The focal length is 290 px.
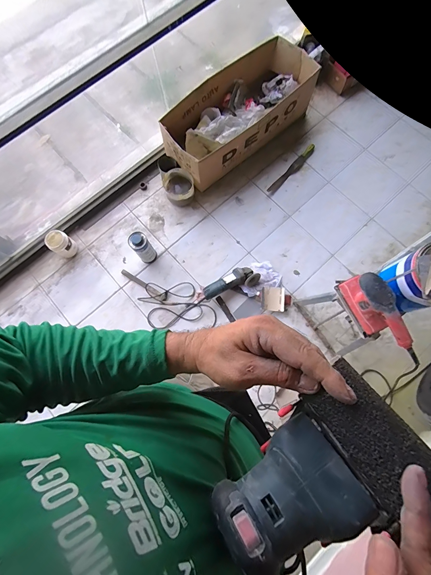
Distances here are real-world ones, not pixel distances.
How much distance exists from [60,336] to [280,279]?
51.66 inches

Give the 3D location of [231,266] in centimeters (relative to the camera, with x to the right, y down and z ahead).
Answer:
(8.6, -11.2, 154.9)

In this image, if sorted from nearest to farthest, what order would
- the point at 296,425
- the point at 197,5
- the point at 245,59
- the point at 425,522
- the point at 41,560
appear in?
the point at 41,560
the point at 425,522
the point at 296,425
the point at 197,5
the point at 245,59

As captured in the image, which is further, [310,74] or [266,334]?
[310,74]

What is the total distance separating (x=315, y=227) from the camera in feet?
5.358

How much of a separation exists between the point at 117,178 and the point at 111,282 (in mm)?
598

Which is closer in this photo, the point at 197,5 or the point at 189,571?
the point at 189,571

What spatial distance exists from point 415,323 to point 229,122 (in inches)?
55.95

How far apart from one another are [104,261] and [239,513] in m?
1.559

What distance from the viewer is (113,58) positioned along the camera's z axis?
107.9 cm

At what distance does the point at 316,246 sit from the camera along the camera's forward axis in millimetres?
1601

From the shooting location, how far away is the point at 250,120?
61.17 inches

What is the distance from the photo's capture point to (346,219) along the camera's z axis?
163.2 centimetres

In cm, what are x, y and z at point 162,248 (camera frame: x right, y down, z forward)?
(-29.0, -21.3, 159.1)

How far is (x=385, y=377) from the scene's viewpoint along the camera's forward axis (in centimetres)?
134.5

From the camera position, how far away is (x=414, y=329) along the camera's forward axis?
1.482 metres

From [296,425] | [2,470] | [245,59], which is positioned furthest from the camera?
[245,59]

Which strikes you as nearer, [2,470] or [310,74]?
[2,470]

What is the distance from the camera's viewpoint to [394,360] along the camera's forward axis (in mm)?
1368

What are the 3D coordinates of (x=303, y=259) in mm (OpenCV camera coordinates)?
(482, -151, 1582)

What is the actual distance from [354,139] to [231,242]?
101.3 centimetres

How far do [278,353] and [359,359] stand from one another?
4.251ft

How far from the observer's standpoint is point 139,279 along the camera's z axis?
5.131 feet
